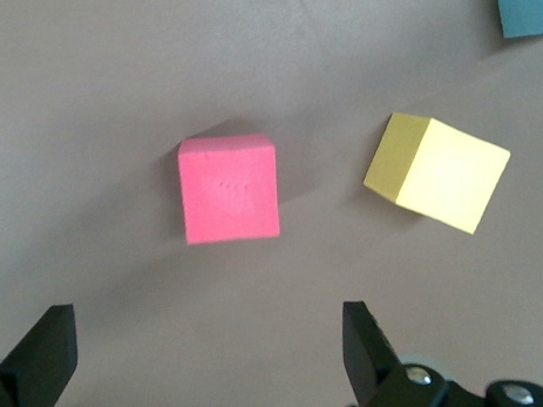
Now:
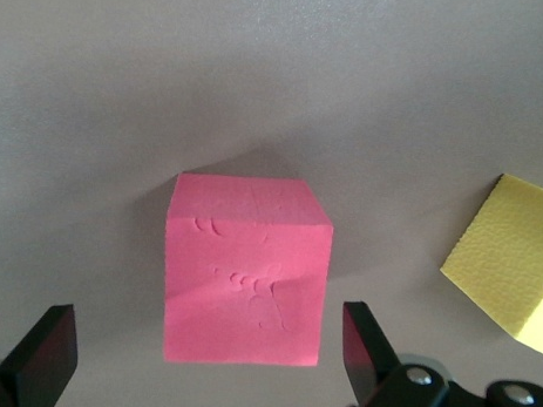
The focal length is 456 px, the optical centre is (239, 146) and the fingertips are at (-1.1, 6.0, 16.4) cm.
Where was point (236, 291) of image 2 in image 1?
[224, 193]
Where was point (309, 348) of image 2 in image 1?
[273, 224]
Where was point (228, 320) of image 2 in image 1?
[222, 212]
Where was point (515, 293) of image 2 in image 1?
[396, 179]
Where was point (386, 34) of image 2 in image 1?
[300, 34]
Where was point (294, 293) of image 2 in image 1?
[259, 190]
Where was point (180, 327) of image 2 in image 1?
[194, 220]
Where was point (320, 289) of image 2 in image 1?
[273, 185]
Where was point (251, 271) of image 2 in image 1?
[231, 179]
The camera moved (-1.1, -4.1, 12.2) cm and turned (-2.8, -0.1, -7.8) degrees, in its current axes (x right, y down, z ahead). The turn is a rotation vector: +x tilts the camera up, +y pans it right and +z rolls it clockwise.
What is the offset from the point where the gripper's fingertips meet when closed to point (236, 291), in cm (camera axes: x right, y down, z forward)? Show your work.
Same point in image 1: (224, 193)
Lens distortion: small
Corrected for the turn = (224, 193) rotated by (2.8, 0.1, 7.8) degrees = (220, 168)
Parallax in y = 168 - 291 = -123 px
Pixels from centre = 168 - 146 = 22 px
Depth = (focal length · move down - pixels from centre · move ahead) / parallax = (456 · (-4.1) - 22 · 12.2) / (-123) = (-1869.6 - 268.4) / (-123) = -2138 / (-123) = 17.4 cm
Right of the camera = (x - centre x) · depth / focal length = (236 - 239) · 17.4 / 456 = -0.1 cm
Down from the camera = (y - centre y) · depth / focal length = (291 - 146) · 17.4 / 456 = 5.5 cm
Offset = (right, down, depth) - fingertips = (-0.1, 5.5, 17.4) - (-1.1, 6.0, 16.4) = (1.0, -0.5, 1.0) cm
Between the fingers? maybe
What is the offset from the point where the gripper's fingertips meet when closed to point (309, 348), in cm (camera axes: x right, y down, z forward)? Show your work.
Same point in image 1: (273, 224)
Lens distortion: small
Corrected for the turn = (273, 224) rotated by (2.8, 0.1, 7.8) degrees = (264, 205)
Parallax in y = 205 - 348 = -143 px
Pixels from centre = 205 - 146 = 59 px
Depth = (focal length · move down - pixels from centre · move ahead) / parallax = (456 · (-4.1) - 59 · 12.2) / (-143) = (-1869.6 - 719.8) / (-143) = -2589.4 / (-143) = 18.1 cm
Right of the camera = (x - centre x) · depth / focal length = (309 - 239) · 18.1 / 456 = 2.8 cm
Down from the camera = (y - centre y) · depth / focal length = (348 - 146) · 18.1 / 456 = 8.0 cm
Offset = (right, down, depth) - fingertips = (2.8, 8.0, 18.1) - (-1.1, 6.0, 16.4) = (3.9, 2.0, 1.7) cm
Between the fingers? no
